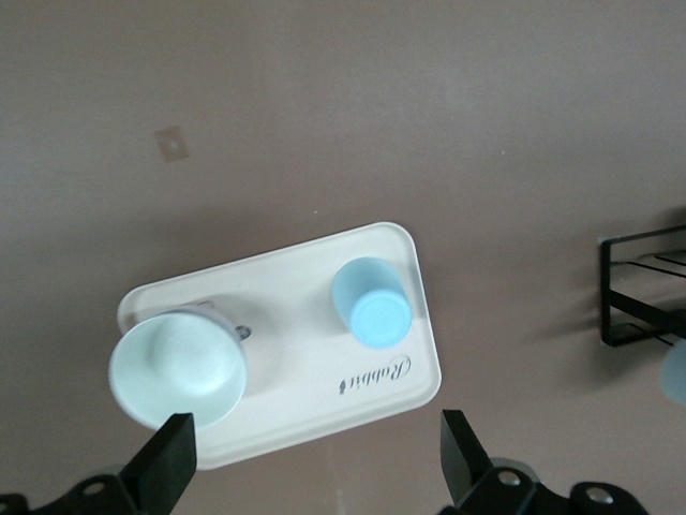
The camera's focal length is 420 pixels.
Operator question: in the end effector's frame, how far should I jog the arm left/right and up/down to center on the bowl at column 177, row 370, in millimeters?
162 mm left; 70 mm down.

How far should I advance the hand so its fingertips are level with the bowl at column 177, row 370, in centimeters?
About 25.0 cm.

